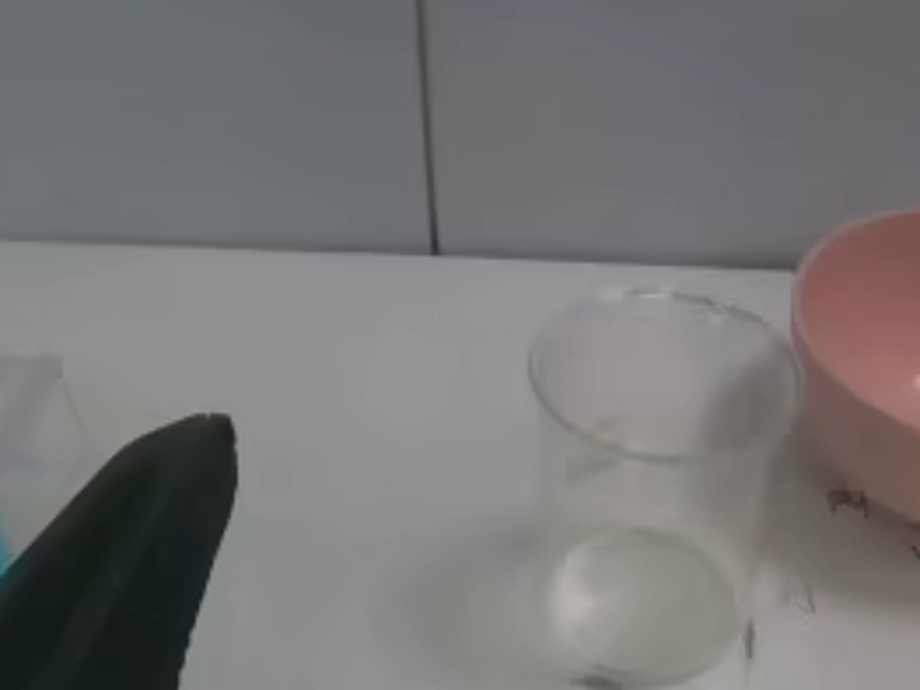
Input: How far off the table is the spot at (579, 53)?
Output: 102mm.
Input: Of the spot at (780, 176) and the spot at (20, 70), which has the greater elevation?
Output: The spot at (20, 70).
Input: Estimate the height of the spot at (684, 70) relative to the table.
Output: 96mm.
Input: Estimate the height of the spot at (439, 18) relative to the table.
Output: 114mm.
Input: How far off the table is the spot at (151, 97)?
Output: 75mm.
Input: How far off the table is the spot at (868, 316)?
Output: 39mm.
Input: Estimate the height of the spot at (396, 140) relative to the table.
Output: 58mm.
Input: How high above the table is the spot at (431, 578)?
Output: 0mm.
